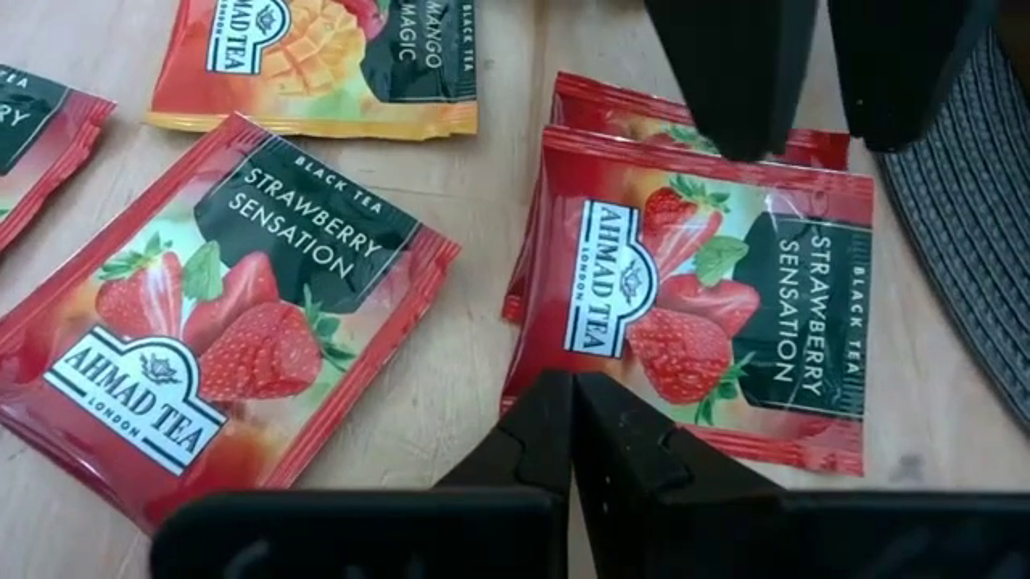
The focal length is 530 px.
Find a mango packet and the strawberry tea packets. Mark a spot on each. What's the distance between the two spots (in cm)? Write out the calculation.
Mango packet: at (314, 65), depth ≈ 12.3 cm
Strawberry tea packets: at (692, 290), depth ≈ 11.1 cm
Offset across the image ≈ 10.0 cm
Depth offset = 12.3 − 11.1 = 1.2 cm
Total distance = √(offset across the image² + depth offset²) = √(10.0² + 1.2²) = 10.1 cm
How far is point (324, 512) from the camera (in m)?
0.036
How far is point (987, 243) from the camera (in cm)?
12.3
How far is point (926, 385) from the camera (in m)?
0.112
